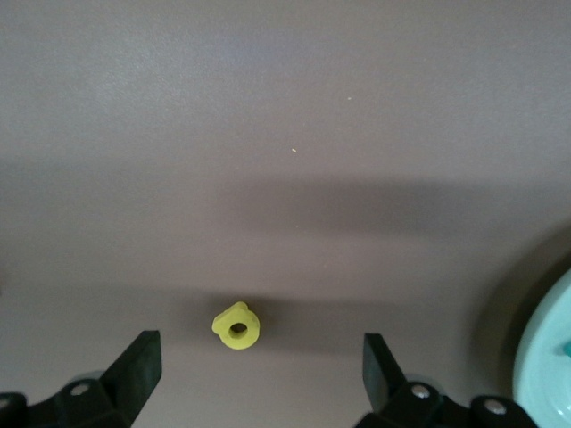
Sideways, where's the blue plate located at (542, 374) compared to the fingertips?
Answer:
0.168 m right
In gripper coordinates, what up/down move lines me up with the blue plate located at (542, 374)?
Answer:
0.043 m down
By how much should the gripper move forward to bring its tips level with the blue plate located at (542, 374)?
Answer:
Around 0.040 m
